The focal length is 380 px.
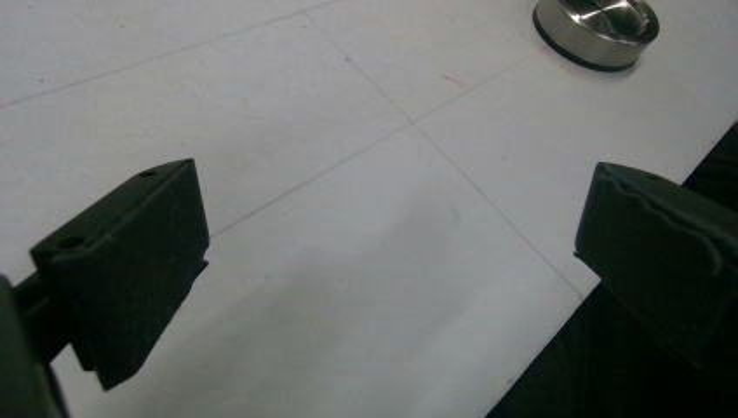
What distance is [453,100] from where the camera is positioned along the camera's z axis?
197 millimetres

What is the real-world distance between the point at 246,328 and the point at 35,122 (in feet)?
0.385

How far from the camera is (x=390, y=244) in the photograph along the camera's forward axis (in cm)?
15.2

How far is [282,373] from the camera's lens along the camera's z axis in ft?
0.402

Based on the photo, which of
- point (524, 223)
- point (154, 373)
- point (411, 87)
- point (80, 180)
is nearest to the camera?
point (154, 373)

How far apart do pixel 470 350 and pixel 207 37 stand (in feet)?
0.611

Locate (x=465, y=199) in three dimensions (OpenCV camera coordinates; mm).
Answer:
(43, -4, 169)

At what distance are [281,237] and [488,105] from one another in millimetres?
130

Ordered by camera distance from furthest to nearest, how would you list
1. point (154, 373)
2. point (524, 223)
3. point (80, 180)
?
point (524, 223), point (80, 180), point (154, 373)

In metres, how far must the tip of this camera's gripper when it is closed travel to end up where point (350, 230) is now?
0.047

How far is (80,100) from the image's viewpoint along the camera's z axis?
15.5 centimetres

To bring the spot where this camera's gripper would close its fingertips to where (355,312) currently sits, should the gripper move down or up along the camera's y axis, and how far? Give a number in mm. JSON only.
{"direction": "down", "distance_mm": 42}

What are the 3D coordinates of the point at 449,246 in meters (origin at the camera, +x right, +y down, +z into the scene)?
(0.033, 0.015, 0.157)

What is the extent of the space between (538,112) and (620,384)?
13.5 cm

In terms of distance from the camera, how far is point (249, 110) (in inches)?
6.67

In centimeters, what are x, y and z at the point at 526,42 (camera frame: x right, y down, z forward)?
(9.8, -10.4, 23.4)

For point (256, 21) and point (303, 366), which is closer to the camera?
point (303, 366)

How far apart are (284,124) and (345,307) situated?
3.38 inches

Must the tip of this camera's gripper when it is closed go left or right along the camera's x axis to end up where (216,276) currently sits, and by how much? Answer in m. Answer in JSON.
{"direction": "left", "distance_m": 0.058}

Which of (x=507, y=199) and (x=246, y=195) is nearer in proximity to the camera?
(x=246, y=195)

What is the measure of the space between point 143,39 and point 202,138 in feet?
0.216

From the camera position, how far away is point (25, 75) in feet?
0.511

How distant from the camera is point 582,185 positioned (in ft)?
0.615

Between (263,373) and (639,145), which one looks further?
(639,145)

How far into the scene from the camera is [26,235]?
4.98 inches

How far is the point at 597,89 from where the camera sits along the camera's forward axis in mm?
225

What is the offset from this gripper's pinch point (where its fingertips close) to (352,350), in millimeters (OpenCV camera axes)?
(-10, 53, 22)
